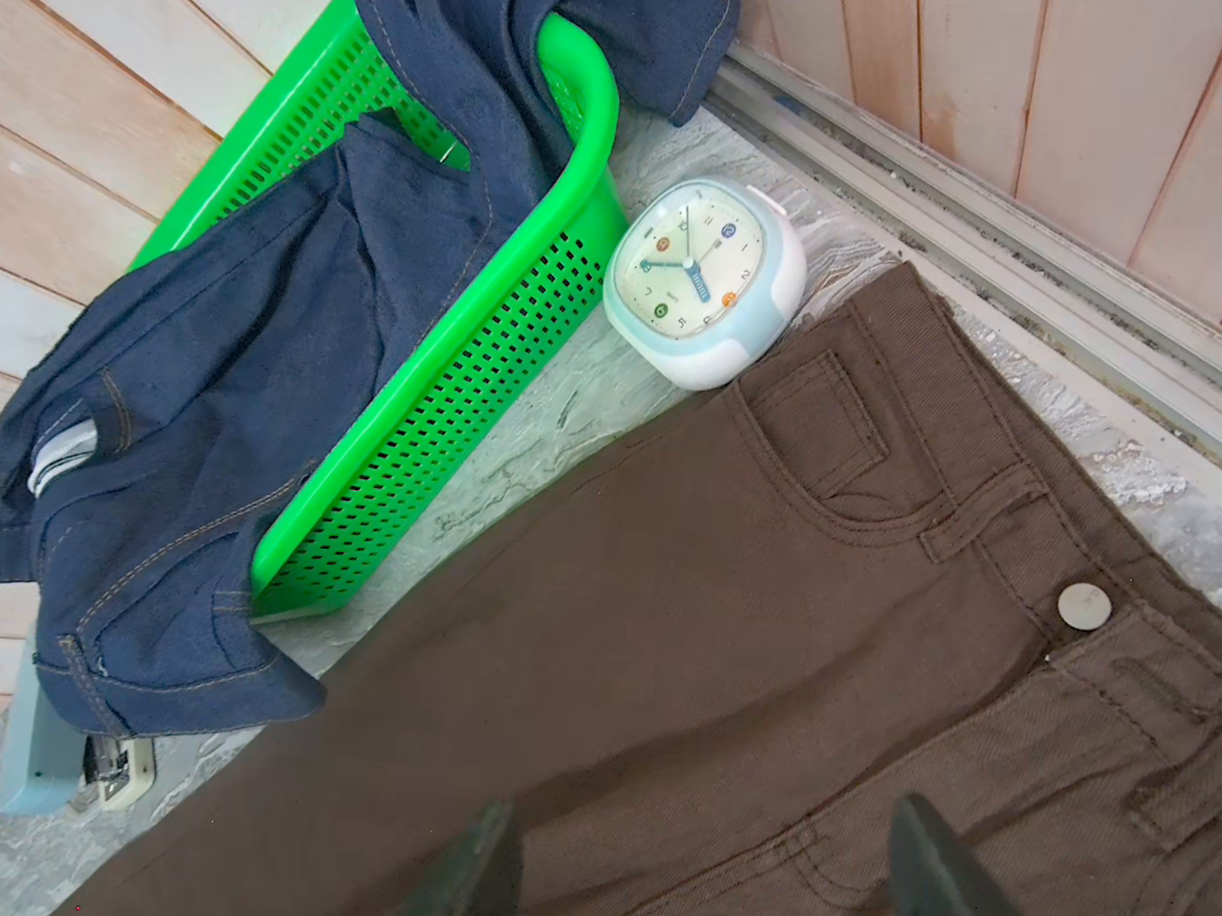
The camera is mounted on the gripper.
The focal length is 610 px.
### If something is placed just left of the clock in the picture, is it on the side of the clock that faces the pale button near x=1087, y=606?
No.

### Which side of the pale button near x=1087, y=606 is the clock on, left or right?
Left.

